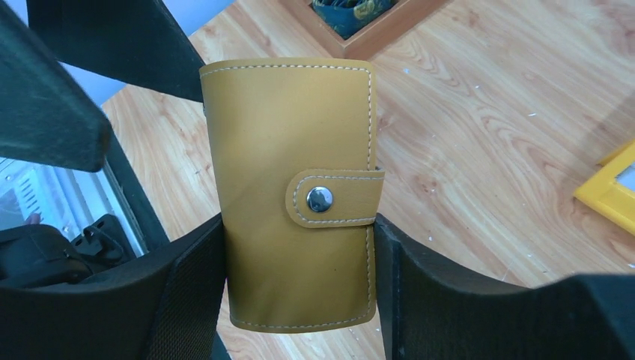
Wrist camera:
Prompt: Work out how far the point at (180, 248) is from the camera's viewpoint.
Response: 3.9 inches or so.

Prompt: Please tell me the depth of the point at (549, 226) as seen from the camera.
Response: Maybe 11.9 inches.

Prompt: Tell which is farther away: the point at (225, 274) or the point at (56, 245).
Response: The point at (56, 245) is further.

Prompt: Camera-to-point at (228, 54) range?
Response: The point at (228, 54) sits about 18.4 inches away.

